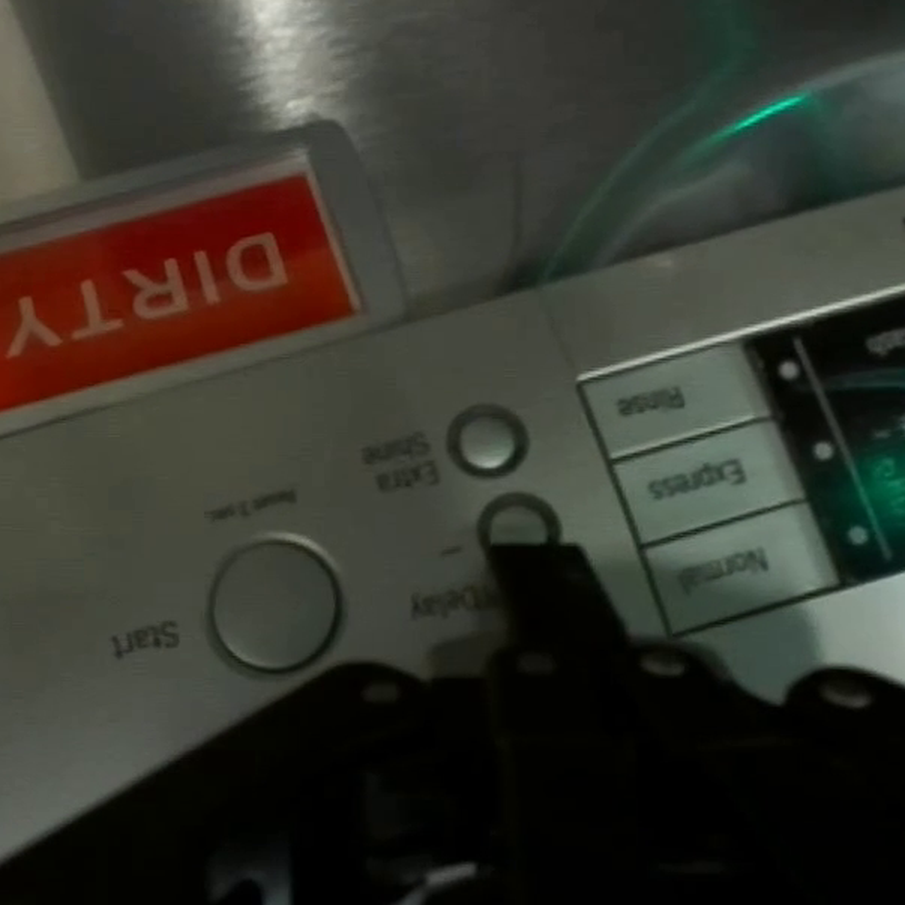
Would pulling the Delay button located at x=517, y=517 toward the largest round button located at x=276, y=604 mean dragging it to the left in the image? Answer in JSON.
=> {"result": "yes"}
Cropping in from just one edge, from which edge, bottom or top, would the small button located at x=488, y=441 survive longer than the red tag located at x=143, y=291? Answer in JSON.
=> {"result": "top"}
Would a block dropped immediately to the image-left of the red tag located at x=143, y=291 crowd the space between the red tag located at x=143, y=291 and the Delay button located at x=517, y=517? Answer in JSON.
=> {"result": "no"}
